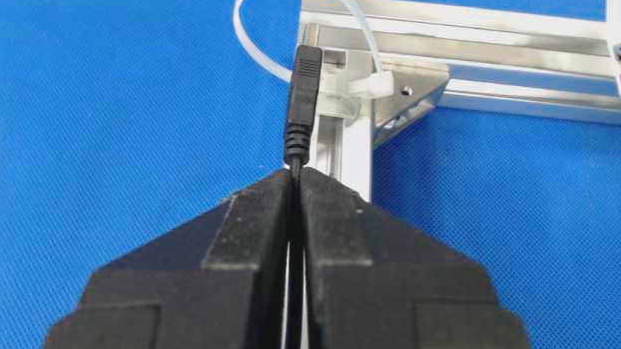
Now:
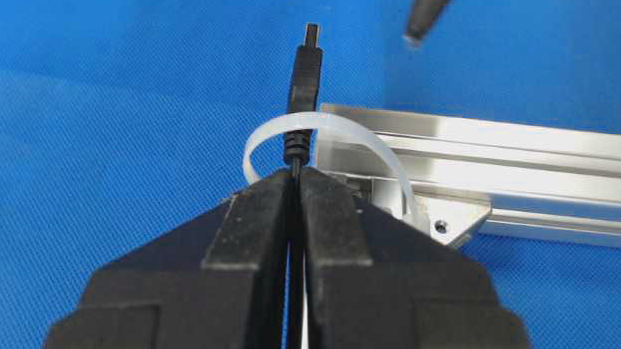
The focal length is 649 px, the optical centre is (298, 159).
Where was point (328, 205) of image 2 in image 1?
on the gripper
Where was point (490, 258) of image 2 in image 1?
[451, 127]
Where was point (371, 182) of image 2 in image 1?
[346, 54]
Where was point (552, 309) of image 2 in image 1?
[503, 168]
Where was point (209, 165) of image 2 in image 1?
[205, 51]
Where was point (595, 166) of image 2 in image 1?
[541, 42]
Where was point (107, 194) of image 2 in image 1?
[116, 74]
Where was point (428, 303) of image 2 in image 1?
on the gripper
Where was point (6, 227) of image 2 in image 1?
[29, 100]
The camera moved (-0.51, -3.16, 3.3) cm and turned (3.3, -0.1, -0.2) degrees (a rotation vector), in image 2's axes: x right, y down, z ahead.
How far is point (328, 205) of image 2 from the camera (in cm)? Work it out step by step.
Match in image 1: it moves with the camera, so can't triangulate
Depth by eye ≈ 12.0 cm
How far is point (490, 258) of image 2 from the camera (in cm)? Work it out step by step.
Match in image 1: (451, 127)
Lens distortion: small
Corrected for the turn = (451, 127) rotated by (-3.3, 0.1, 0.2) degrees = (452, 165)
Disparity in y = 165 − 258 = -93 px
Pixels from centre = 165 − 159 = 6 px
Depth = (focal length × move down − pixels from centre × move ahead) ÷ disparity = (649 × (-3.16) − 6 × 3.3) ÷ (-93) = (-2050.84 − 19.8) ÷ (-93) = -2070.64 ÷ (-93) = 22.3 cm
